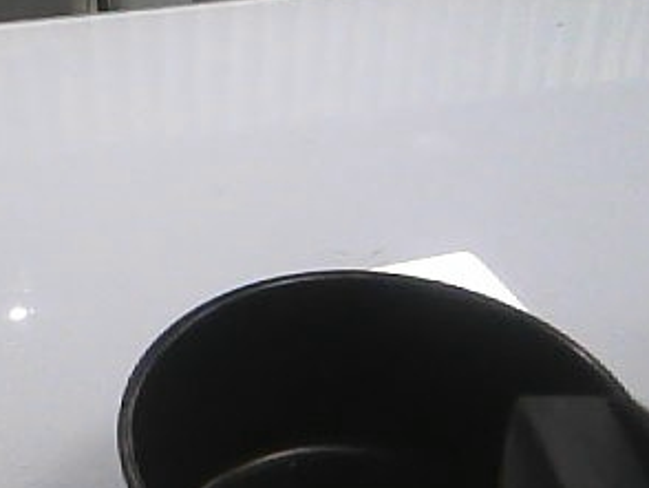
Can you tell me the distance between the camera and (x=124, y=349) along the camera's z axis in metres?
0.513

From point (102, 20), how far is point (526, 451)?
80.0cm

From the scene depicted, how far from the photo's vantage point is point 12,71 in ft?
2.517

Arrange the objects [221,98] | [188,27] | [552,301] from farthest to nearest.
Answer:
1. [188,27]
2. [221,98]
3. [552,301]

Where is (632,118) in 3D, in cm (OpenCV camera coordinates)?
(21.2, -8.7, 76.7)

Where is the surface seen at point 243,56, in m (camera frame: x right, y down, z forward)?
(-0.061, -0.143, 0.816)

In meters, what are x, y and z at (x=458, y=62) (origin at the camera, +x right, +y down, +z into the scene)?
(0.101, -0.138, 0.829)

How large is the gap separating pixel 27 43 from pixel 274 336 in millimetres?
476

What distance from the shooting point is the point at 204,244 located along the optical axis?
0.597 m

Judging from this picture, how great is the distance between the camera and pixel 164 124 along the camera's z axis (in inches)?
28.13

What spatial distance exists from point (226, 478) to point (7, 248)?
213mm

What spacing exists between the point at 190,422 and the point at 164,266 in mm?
175

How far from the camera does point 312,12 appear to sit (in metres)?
0.898

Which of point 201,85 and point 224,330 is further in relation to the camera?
point 201,85

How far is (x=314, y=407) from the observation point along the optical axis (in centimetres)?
44.8

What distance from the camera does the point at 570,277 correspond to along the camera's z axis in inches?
23.37

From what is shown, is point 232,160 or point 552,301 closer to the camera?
point 552,301

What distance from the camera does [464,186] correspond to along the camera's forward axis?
26.42 inches

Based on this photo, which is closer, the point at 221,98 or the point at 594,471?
the point at 594,471

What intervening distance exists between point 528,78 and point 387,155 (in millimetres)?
174

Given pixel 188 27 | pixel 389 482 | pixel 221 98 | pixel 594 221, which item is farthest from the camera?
pixel 188 27

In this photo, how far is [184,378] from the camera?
399 mm

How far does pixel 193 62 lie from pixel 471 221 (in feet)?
0.895
